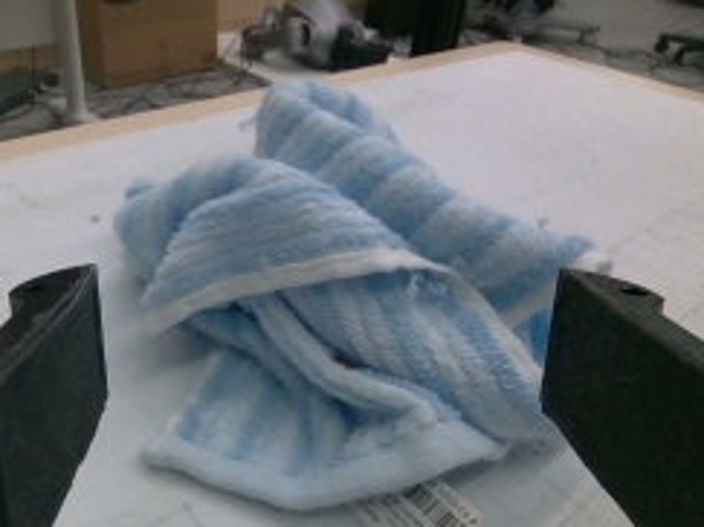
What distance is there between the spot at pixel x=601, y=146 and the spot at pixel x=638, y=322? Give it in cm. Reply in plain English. Around 41.7 centimetres, point to point.
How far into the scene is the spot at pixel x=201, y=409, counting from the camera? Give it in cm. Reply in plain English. 21.0 centimetres or so.
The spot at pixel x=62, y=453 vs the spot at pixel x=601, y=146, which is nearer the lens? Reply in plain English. The spot at pixel x=62, y=453 is nearer.
